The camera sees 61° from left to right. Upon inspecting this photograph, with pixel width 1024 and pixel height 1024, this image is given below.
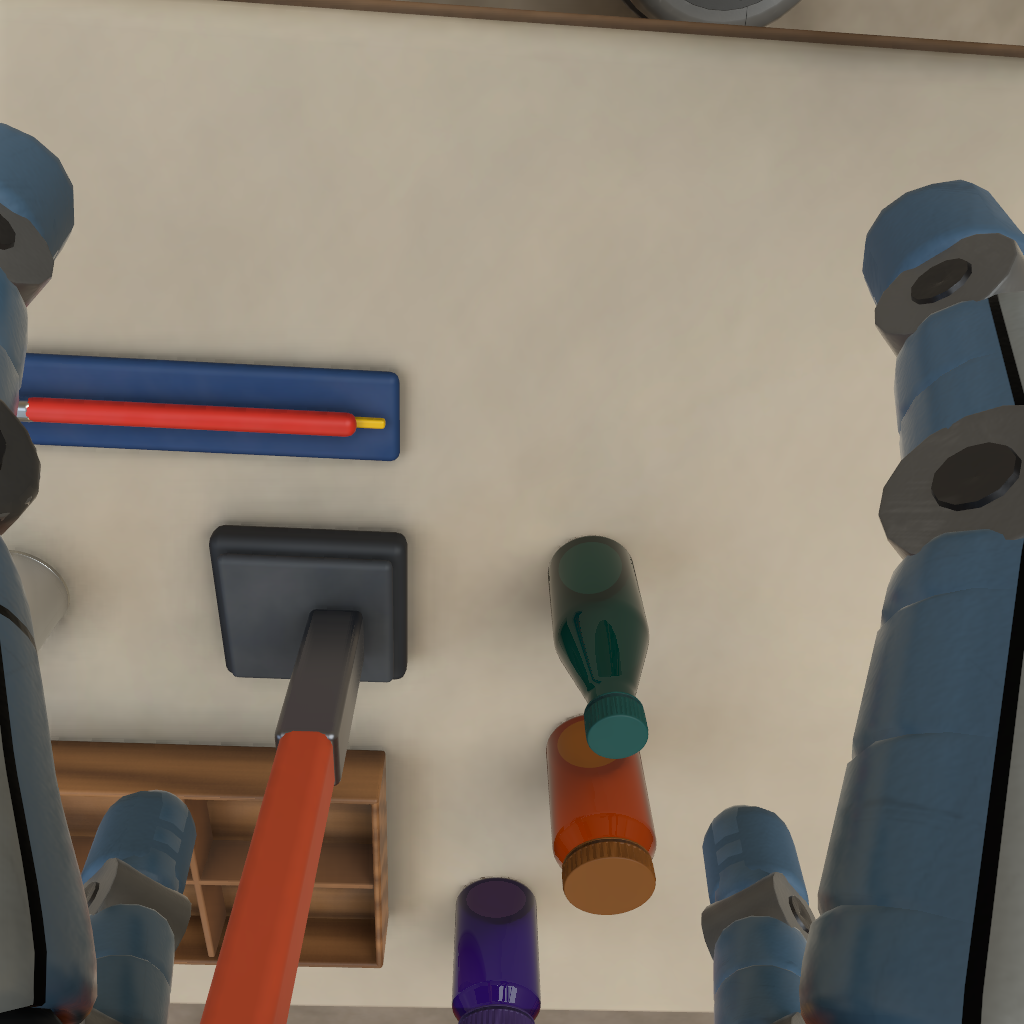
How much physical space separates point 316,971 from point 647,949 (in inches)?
12.86

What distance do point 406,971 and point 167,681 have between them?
0.416m

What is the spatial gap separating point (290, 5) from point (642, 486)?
0.342m

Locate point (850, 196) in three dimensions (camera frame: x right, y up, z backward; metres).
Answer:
(0.187, 0.175, -0.482)

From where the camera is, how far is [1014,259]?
3.05 inches

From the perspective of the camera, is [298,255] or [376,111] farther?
[298,255]

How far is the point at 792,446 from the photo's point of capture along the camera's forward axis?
1.848 feet

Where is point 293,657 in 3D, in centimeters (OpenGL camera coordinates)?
(-15.2, -10.1, -60.4)

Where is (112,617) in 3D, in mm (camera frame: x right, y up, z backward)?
(-287, -76, -626)

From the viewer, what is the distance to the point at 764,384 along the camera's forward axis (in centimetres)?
54.0

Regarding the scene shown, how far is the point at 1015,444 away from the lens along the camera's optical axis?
0.062 meters

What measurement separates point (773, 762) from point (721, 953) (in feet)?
2.079

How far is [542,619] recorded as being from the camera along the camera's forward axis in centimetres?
63.4

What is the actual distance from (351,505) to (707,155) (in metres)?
0.305

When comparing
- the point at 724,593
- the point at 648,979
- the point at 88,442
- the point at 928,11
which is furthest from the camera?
the point at 928,11

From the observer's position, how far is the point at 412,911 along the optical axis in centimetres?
81.2

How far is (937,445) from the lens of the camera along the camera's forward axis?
6.8cm

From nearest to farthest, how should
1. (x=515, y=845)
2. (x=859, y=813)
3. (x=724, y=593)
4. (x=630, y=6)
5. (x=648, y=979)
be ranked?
(x=859, y=813)
(x=724, y=593)
(x=515, y=845)
(x=648, y=979)
(x=630, y=6)

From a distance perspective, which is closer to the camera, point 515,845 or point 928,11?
point 515,845

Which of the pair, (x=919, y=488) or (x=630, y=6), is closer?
(x=919, y=488)

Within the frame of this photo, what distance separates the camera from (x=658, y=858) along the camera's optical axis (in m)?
0.778

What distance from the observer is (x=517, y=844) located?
0.765 meters

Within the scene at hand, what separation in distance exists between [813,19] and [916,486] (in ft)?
4.284
